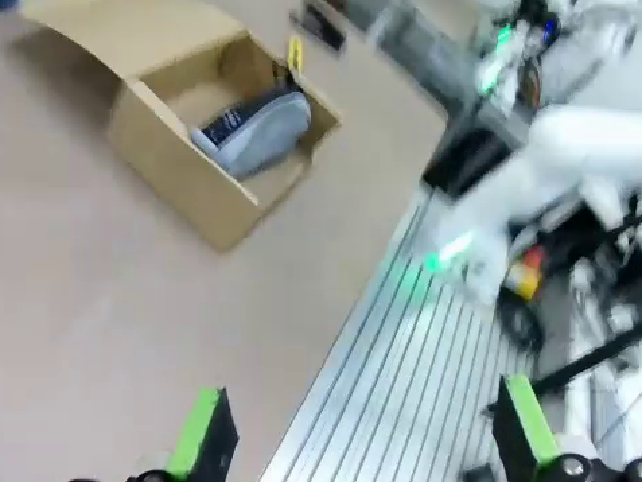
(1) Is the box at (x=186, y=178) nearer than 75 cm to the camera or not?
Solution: Yes
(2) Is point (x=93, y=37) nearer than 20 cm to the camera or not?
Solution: No
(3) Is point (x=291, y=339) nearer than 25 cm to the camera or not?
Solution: No
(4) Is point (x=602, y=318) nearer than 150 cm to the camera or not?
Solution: Yes
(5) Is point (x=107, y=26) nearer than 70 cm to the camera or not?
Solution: Yes
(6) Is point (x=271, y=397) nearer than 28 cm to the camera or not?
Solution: No
